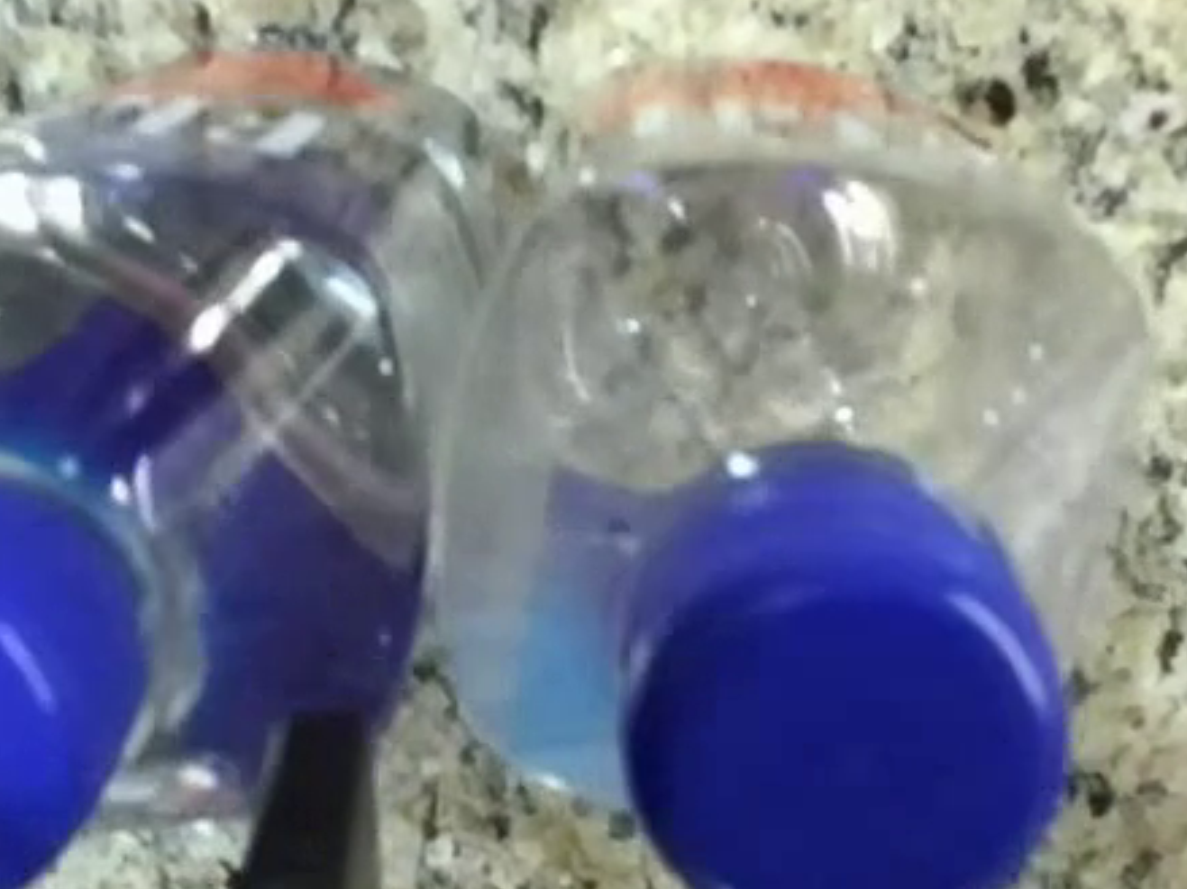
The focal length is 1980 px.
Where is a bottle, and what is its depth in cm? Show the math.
Position in the image: (801, 385)
Opposite edges: (458, 421), (1110, 575)
Size in the image = √((1110 - 458)² + (575 - 421)²) = 670 px
Real size ≈ 6.0 cm
Distance = focal length · real size / size in the image = 1980 · 6.0 / 670 = 17.7 cm
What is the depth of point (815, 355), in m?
0.164
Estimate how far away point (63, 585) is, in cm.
13.8
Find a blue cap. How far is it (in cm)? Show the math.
Position in the image: (850, 722)
Opposite edges: (628, 694), (1063, 694)
Size in the image = 1063 - 628 = 435 px
Real size ≈ 2.8 cm
Distance = focal length · real size / size in the image = 1980 · 2.8 / 435 = 12.7 cm
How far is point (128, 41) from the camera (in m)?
0.293
